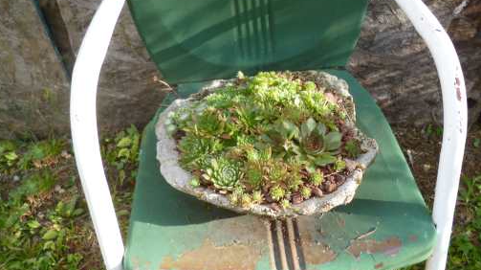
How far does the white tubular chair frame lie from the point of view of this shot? About 99.2 cm.
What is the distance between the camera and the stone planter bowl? About 103.1 cm.
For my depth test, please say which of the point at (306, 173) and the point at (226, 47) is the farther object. The point at (226, 47).
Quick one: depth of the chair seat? About 104.6 cm.
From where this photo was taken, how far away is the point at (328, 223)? About 107.1 cm.
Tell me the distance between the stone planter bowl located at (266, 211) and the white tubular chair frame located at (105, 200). About 24.0 cm.
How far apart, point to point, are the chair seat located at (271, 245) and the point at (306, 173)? About 12.5 cm.
